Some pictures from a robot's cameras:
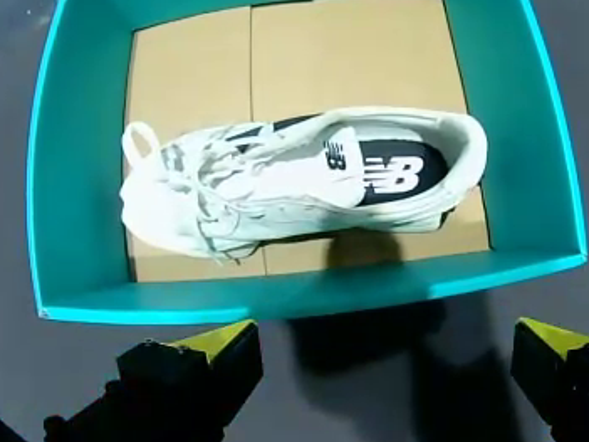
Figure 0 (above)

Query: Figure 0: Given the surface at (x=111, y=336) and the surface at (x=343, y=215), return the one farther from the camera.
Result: The surface at (x=111, y=336)
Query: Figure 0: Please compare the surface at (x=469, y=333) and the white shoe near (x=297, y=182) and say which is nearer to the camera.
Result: The white shoe near (x=297, y=182)
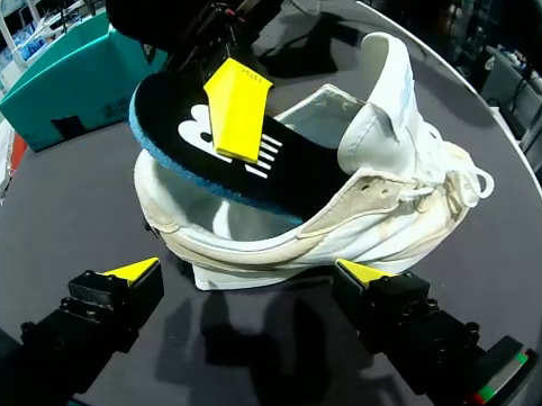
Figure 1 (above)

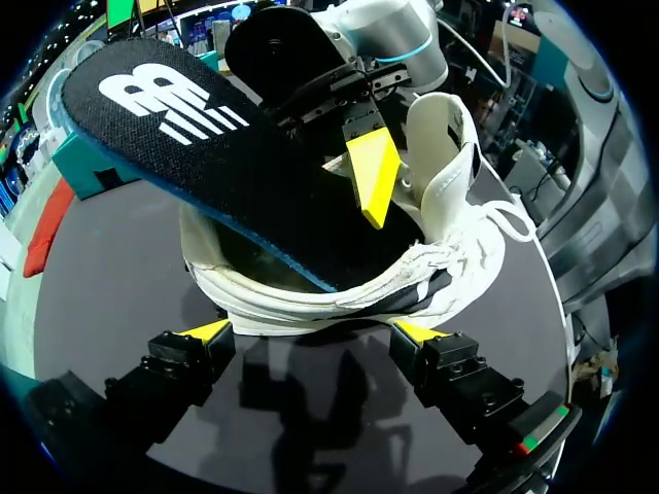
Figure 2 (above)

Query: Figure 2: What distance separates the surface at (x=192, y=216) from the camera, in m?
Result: 0.089 metres
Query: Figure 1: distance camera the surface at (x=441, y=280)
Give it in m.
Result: 0.174 metres
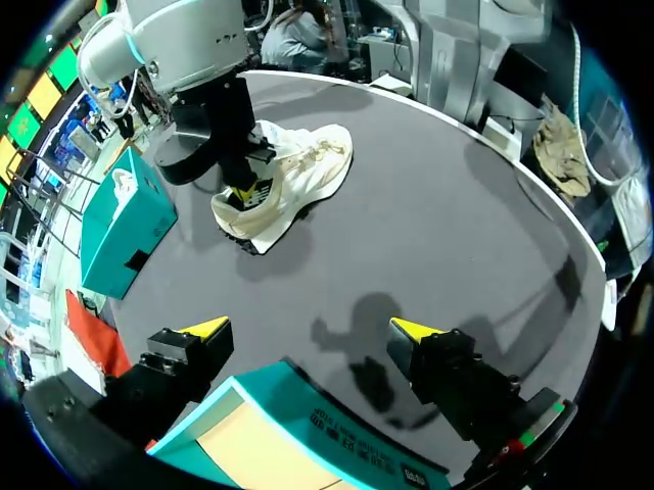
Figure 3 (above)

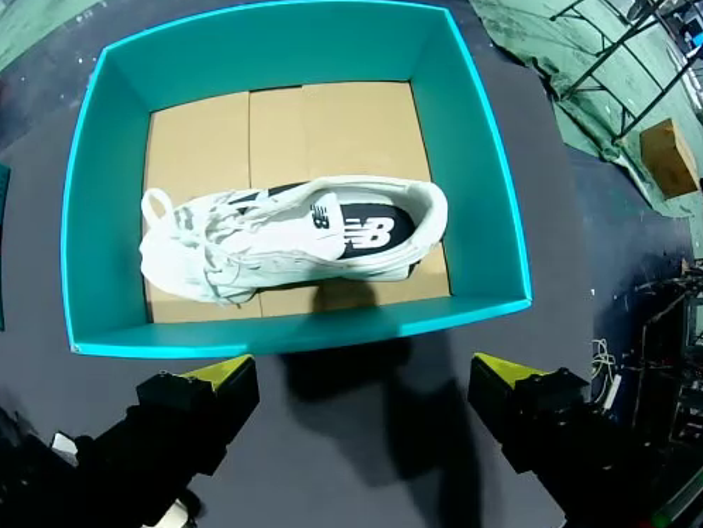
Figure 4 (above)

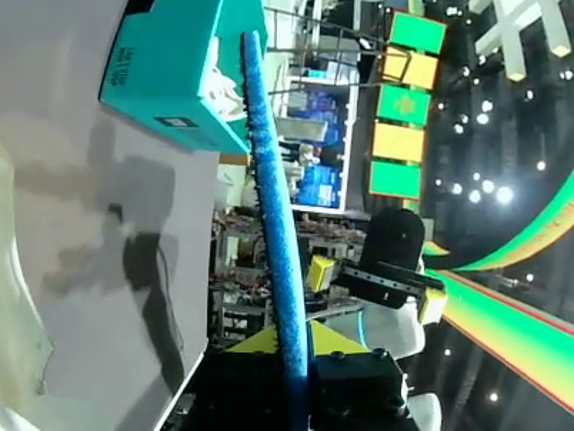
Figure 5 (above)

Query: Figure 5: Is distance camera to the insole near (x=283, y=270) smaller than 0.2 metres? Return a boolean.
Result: True
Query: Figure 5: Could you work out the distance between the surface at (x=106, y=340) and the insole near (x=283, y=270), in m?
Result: 0.428 metres
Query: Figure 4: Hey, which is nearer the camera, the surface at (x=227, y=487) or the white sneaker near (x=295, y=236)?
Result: The white sneaker near (x=295, y=236)
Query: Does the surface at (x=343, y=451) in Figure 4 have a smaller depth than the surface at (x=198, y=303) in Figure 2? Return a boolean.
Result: False
